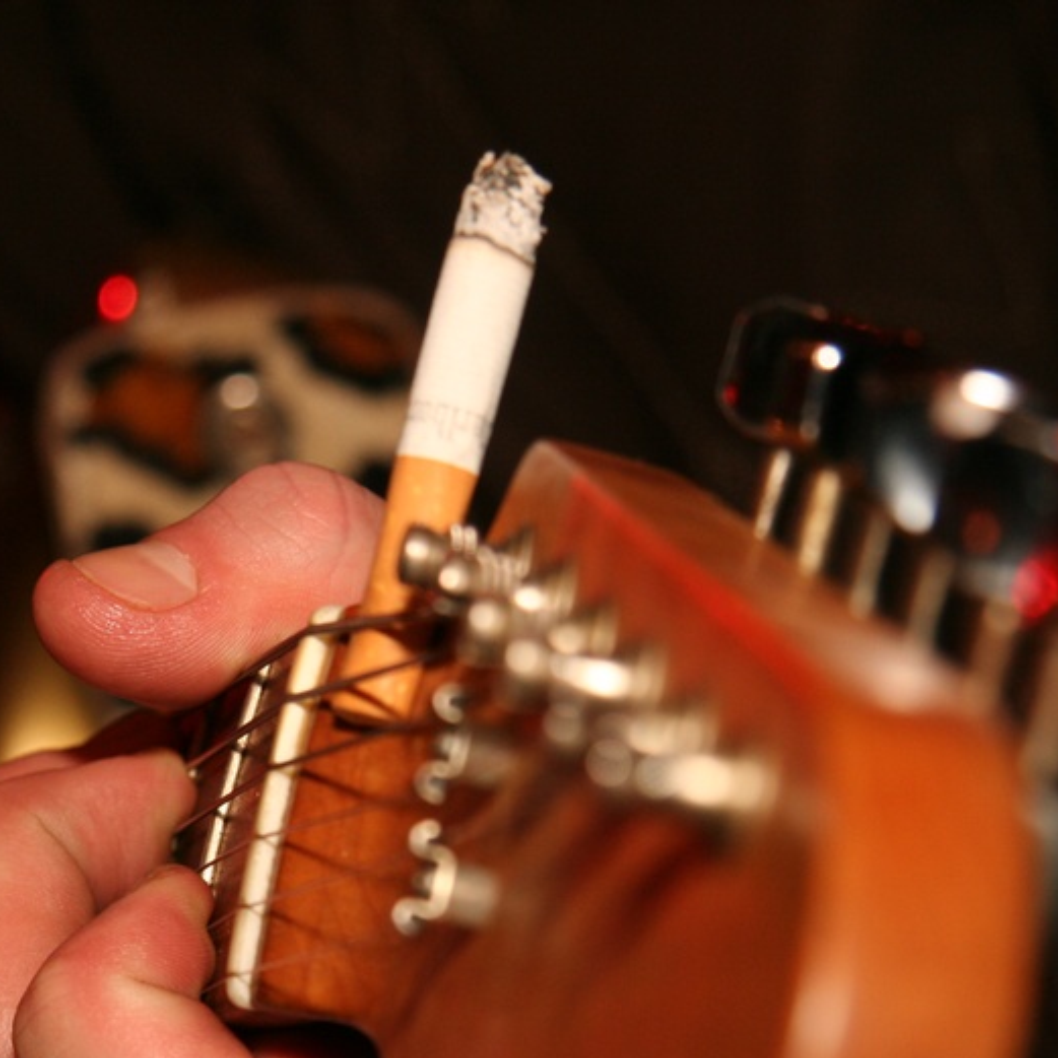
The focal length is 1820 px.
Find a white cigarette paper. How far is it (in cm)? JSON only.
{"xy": [478, 313], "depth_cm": 16.8}
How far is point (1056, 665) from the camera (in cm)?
11.9
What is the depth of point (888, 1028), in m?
0.106
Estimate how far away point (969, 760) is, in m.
0.109
